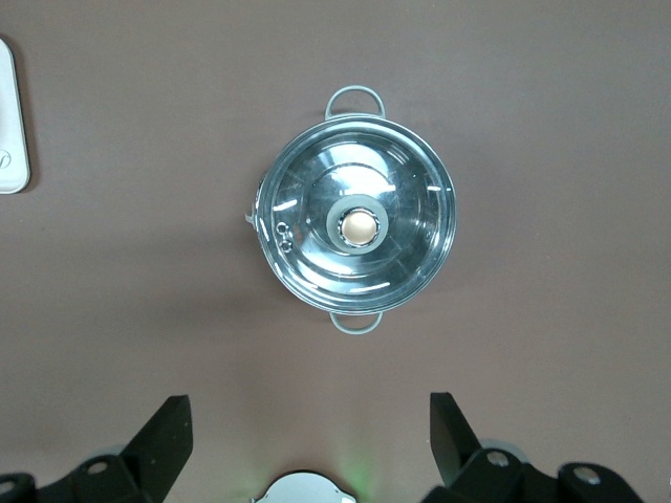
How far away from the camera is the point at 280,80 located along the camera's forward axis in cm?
57.6

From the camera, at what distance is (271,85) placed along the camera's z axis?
0.577 meters

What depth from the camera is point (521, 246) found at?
0.634 metres

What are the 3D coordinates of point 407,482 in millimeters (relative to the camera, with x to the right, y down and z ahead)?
(124, 413, 725)

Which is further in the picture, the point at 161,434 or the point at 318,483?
the point at 318,483

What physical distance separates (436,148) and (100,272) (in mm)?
553

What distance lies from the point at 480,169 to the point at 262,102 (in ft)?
1.103

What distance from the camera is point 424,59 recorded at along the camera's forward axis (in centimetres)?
57.3

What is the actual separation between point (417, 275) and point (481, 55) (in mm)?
331

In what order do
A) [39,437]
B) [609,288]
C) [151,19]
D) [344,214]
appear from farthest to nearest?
1. [39,437]
2. [609,288]
3. [151,19]
4. [344,214]

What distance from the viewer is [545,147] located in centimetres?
60.1

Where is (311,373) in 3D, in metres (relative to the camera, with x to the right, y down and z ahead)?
(-0.044, 0.201, 0.675)

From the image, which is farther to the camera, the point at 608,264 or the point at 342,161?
the point at 608,264

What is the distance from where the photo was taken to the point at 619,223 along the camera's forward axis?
62.7 centimetres

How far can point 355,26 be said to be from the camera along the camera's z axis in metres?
0.562

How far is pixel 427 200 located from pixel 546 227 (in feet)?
0.759

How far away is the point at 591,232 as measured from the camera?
24.80 inches
